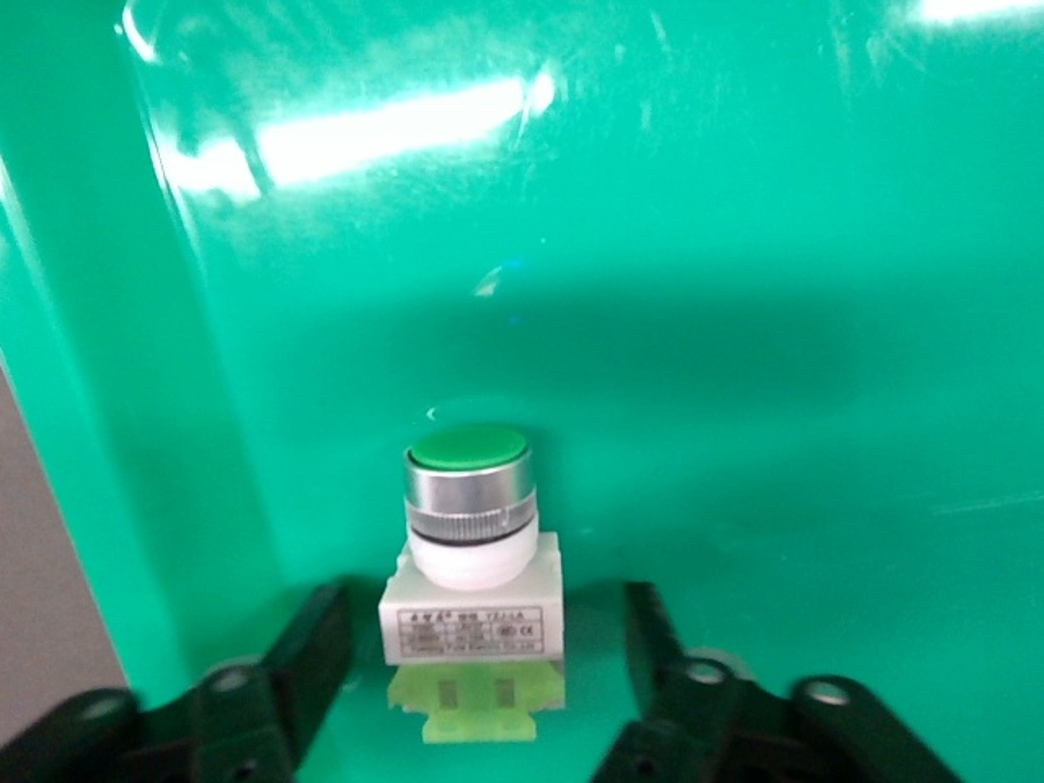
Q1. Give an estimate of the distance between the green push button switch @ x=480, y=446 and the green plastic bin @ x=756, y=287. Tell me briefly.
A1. Around 6.9 cm, point to point.

